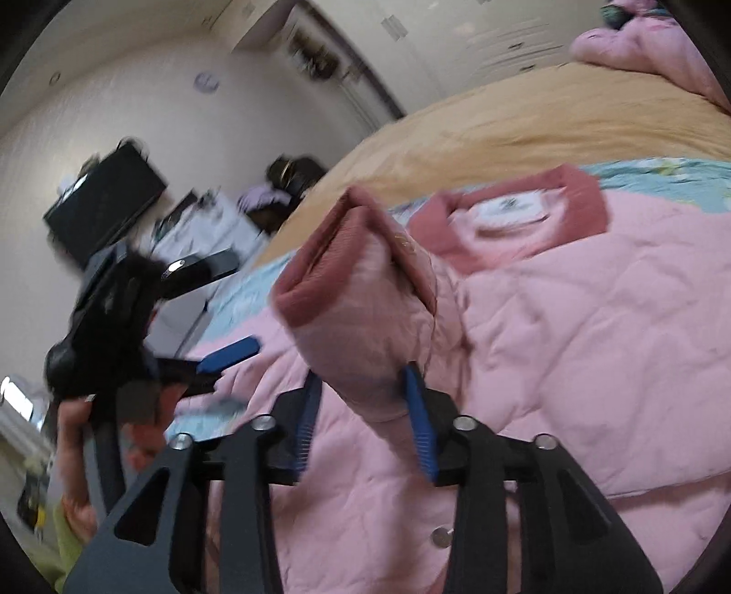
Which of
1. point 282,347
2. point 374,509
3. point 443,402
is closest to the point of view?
point 443,402

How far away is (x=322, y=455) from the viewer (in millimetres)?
217

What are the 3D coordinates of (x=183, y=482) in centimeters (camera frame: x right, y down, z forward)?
(-4.8, 4.9, 5.1)

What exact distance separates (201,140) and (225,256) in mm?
2233

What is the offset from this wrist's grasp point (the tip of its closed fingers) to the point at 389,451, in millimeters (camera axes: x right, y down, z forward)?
(19, 78, 62)

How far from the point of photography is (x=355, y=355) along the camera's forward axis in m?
0.110

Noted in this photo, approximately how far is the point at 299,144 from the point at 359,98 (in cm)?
79.6

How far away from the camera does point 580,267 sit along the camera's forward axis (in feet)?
0.492

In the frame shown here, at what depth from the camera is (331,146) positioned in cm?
278.7

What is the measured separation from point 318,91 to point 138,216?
2.430m

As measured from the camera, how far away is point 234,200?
6.095 ft

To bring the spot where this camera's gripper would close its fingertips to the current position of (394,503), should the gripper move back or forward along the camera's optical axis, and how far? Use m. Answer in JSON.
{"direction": "forward", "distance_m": 0.027}

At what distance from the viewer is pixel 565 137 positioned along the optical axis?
33.9 cm

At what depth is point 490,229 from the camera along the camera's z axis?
28.2 cm

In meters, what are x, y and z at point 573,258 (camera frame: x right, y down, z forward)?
(0.151, -0.031, 0.159)

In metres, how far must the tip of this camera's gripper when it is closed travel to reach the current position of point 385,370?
0.015

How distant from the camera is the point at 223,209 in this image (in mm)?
1451

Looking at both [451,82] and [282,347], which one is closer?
[282,347]

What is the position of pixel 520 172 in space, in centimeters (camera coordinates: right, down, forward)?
(24.3, -20.0, 35.3)

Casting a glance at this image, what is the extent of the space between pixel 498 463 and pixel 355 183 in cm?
84.8

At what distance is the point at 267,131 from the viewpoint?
213.6cm

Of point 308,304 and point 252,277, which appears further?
point 252,277

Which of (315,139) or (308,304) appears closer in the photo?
(308,304)

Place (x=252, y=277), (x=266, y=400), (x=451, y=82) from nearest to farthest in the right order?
(x=266, y=400) → (x=252, y=277) → (x=451, y=82)

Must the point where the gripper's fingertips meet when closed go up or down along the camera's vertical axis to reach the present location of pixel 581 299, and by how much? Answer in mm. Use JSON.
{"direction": "up", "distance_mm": 38}

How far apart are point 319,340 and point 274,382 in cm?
24.5

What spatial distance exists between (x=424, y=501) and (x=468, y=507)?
0.132 meters
